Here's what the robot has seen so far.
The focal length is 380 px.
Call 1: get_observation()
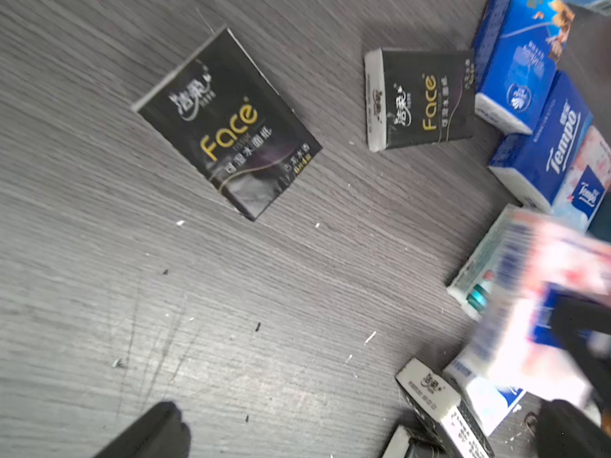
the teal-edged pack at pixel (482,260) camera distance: 24.2 centimeters
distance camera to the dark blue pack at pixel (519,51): 19.8 centimeters
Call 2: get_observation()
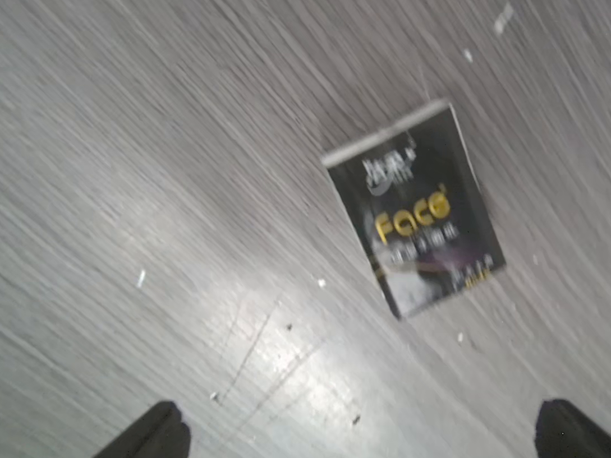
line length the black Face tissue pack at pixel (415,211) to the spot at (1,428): 18.1 centimeters
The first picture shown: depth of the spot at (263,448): 22.2 centimeters
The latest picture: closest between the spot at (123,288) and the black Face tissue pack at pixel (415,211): the black Face tissue pack at pixel (415,211)
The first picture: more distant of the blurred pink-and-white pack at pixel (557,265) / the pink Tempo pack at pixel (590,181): the pink Tempo pack
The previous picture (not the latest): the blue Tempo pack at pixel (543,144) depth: 22.2 centimeters
